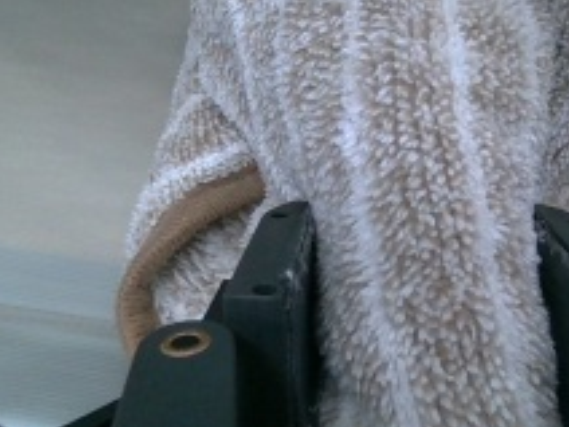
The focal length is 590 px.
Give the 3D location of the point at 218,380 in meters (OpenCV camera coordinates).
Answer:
(-0.007, 0.018, 0.064)

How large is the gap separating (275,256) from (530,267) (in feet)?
0.12

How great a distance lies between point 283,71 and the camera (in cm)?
9.9

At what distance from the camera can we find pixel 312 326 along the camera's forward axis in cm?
8.4

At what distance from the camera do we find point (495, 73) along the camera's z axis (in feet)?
0.29

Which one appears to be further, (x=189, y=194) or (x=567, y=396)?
(x=189, y=194)

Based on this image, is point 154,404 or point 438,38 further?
point 438,38

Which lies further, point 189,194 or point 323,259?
point 189,194

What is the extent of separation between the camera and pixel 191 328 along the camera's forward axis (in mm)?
74

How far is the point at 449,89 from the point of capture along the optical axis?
0.09m

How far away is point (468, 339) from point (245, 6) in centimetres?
7.3

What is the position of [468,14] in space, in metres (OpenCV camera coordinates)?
(0.029, -0.032, 0.090)

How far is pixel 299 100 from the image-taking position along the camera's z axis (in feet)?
0.32

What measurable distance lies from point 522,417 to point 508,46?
0.185ft

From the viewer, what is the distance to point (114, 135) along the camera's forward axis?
0.17 metres

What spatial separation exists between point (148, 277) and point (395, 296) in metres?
0.06

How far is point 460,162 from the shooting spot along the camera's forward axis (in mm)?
81
